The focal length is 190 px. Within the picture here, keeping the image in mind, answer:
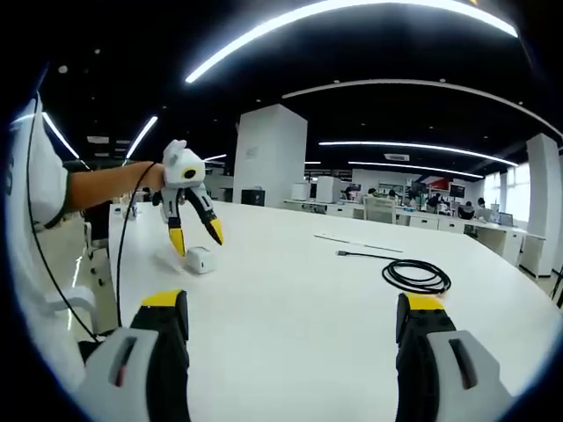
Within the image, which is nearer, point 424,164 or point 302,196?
point 302,196

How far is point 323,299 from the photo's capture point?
240mm

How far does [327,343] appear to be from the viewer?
152 mm

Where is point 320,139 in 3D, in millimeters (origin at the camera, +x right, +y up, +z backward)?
(840, 2191, -5031)

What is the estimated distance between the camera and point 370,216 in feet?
6.910

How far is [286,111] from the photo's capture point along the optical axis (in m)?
3.279

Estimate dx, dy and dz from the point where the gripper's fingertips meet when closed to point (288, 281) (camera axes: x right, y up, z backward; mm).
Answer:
(-17, -54, -163)

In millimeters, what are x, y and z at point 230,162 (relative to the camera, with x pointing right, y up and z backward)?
(-1385, 1191, -3916)

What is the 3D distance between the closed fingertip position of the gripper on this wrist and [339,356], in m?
0.084

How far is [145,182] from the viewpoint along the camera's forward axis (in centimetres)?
28.8

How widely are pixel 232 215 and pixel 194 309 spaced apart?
80.4cm

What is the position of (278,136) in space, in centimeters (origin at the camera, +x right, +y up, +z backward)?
(-24.3, 145.0, -322.7)

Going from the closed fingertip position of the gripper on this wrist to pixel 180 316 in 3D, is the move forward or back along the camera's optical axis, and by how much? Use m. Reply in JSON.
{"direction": "back", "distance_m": 0.047}

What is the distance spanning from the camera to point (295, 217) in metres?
1.069

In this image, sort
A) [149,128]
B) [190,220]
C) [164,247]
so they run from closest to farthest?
[164,247] < [190,220] < [149,128]

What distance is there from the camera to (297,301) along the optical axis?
235mm

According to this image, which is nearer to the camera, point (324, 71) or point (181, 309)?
point (181, 309)

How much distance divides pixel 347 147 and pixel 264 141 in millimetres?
3024

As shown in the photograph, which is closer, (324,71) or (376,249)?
(376,249)

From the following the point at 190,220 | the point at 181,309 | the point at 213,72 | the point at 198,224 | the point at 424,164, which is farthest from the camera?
the point at 424,164

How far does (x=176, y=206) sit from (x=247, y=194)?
2889 millimetres

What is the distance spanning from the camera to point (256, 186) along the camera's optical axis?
133.80 inches

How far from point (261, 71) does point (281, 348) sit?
3.107 meters

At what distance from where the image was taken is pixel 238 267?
32.7 centimetres

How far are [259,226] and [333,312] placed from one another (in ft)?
1.866

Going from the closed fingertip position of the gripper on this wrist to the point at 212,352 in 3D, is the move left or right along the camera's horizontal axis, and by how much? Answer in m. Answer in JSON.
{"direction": "left", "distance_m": 0.083}

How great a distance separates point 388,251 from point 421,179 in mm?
5648
